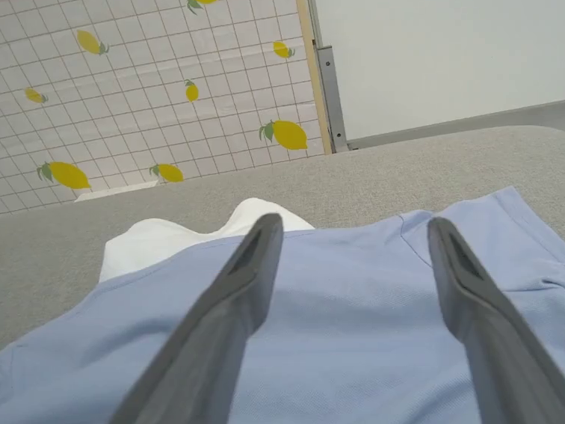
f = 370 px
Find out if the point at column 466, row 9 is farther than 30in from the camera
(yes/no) Yes.
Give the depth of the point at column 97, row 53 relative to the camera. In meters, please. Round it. 0.85m.
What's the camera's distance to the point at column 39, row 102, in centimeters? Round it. 92cm.
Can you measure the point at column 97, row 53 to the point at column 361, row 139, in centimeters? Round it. 73cm.
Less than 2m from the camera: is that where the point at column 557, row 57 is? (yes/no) Yes.
